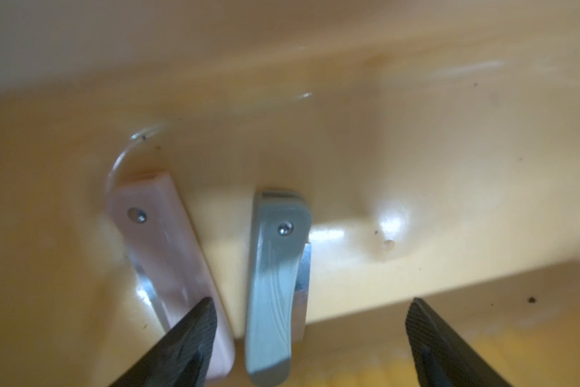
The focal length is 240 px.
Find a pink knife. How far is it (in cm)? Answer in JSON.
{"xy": [168, 245], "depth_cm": 8.2}
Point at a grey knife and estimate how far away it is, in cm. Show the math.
Pixel: (273, 286)
Edge pixels: (246, 287), (307, 290)
Span in the image = sqrt((307 - 246)^2 + (290 - 287)^2) = 61 px
Physical span: about 2.6 cm
Distance from the camera = focal length * physical span / span in the image = 240 * 2.6 / 61 = 10.2 cm
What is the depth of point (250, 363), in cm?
10.8
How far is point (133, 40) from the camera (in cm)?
6.9
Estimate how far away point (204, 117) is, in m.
0.076
